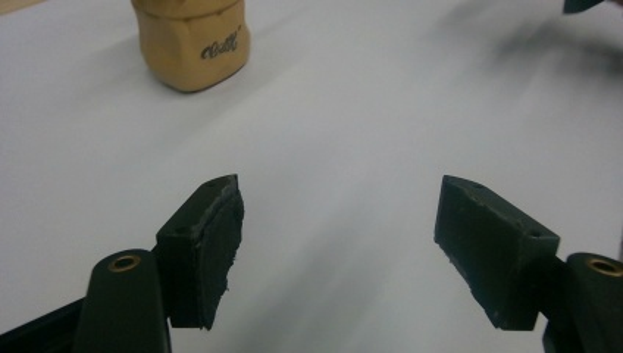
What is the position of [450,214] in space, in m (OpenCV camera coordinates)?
(0.040, 0.011, 0.092)

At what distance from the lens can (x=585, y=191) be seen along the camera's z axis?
236 mm

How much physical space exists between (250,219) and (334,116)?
108mm

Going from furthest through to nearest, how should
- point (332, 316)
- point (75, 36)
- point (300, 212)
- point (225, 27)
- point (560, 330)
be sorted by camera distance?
point (75, 36), point (225, 27), point (300, 212), point (332, 316), point (560, 330)

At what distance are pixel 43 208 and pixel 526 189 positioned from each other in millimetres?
320

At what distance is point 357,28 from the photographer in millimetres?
327

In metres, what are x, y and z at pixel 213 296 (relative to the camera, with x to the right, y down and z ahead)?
(-0.024, 0.029, 0.077)

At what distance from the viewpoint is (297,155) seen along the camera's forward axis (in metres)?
0.229

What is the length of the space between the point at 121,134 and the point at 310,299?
0.563 ft

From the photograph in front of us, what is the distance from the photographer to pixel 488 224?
0.078m

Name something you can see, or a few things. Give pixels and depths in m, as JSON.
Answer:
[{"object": "cup", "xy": [191, 44], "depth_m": 0.219}]

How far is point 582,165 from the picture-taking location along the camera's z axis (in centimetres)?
25.1

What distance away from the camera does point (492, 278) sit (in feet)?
0.248

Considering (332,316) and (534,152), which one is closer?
(332,316)

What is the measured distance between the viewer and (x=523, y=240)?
0.068 metres

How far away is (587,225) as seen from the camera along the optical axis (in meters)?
0.219

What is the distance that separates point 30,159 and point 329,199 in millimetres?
196

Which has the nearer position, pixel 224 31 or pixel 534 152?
pixel 224 31
